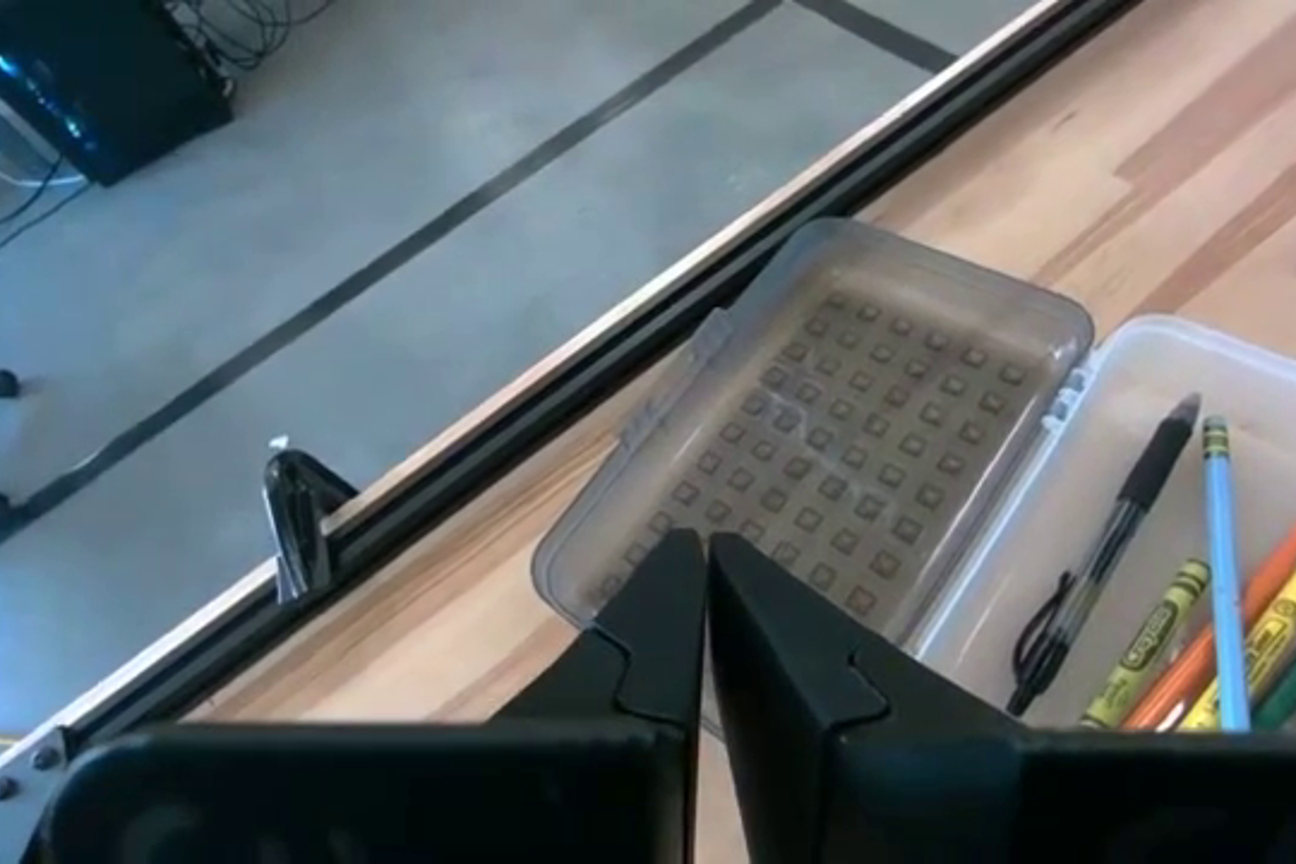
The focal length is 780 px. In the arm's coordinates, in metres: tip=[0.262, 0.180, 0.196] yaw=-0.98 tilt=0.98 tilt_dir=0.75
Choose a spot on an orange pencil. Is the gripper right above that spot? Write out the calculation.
Orange pencil: pixel (1182, 682)
Where the gripper would land: (806, 812)
Gap right in the image ≈ 0.125 m
Gap up in the image ≈ 0.032 m
Image right, in the arm's axes = (cos(yaw), sin(yaw)) = (cos(-0.98), sin(-0.98)) = (0.557, -0.830)
Image up, in the arm's axes = (-sin(yaw), cos(yaw)) = (0.830, 0.557)
Move = gap right × image right + gap up × image up = 0.125 × (0.557, -0.830) + 0.032 × (0.830, 0.557) = (0.096, -0.086) m
Target = tip + move = (0.262, 0.180) + (0.096, -0.086) = (0.358, 0.094) m
Length of the move = √(0.096² + (-0.086)²) = 0.129 m
Lined up (within 0.02 m)? 0.129 ≥ 0.02, so no
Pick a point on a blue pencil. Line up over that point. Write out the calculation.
Blue pencil: pixel (1215, 428)
Where the gripper would land: (806, 812)
Gap right in the image ≈ 0.166 m
Gap up in the image ≈ 0.121 m
Image right, in the arm's axes = (cos(yaw), sin(yaw)) = (cos(-0.98), sin(-0.98)) = (0.557, -0.830)
Image up, in the arm's axes = (-sin(yaw), cos(yaw)) = (0.830, 0.557)
Move = gap right × image right + gap up × image up = 0.166 × (0.557, -0.830) + 0.121 × (0.830, 0.557) = (0.193, -0.070) m
Target = tip + move = (0.262, 0.180) + (0.193, -0.070) = (0.455, 0.110) m
Length of the move = √(0.193² + (-0.070)²) = 0.205 m
Lined up already (within 0.02 m)? 0.205 ≥ 0.02, so no
